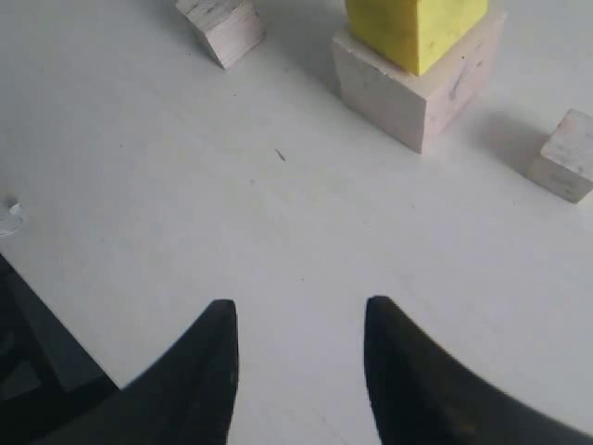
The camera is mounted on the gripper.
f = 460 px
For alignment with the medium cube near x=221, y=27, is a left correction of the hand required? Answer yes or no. Yes.
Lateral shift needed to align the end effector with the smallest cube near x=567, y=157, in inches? Right: 6.8 in.
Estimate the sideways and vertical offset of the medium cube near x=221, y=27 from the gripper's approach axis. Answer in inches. Left: 2.3 in, up: 3.1 in.
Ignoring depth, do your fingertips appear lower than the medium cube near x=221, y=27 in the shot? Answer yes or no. Yes.
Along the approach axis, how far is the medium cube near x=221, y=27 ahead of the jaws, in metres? 0.315 m.
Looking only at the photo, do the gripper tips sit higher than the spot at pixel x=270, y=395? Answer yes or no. Yes.
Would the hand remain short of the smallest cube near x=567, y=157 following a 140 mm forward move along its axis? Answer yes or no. Yes.
